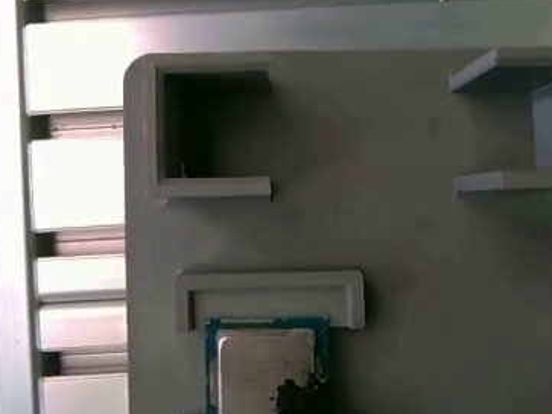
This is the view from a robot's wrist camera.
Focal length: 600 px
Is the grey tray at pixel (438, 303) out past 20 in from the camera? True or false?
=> False
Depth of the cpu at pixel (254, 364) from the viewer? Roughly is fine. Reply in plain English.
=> The depth of the cpu at pixel (254, 364) is 18 cm.
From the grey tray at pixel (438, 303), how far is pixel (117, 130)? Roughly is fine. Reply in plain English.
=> The actual distance between the grey tray at pixel (438, 303) and pixel (117, 130) is close to 12 cm.
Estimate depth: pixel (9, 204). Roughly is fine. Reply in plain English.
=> Pixel (9, 204) appears at a camera distance of 20 cm.
